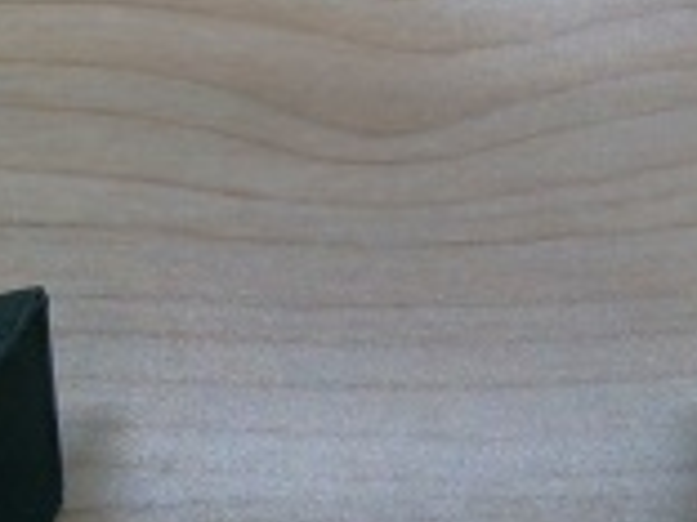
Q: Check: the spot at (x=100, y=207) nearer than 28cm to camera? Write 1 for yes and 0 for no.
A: 1
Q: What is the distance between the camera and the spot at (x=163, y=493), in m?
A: ~0.103m
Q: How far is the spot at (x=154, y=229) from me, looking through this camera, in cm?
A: ~12.0cm
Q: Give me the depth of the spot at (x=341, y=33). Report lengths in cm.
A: ~13.5cm
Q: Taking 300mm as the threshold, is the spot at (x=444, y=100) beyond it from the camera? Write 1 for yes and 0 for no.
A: 0
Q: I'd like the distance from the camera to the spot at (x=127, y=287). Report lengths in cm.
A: ~11.6cm
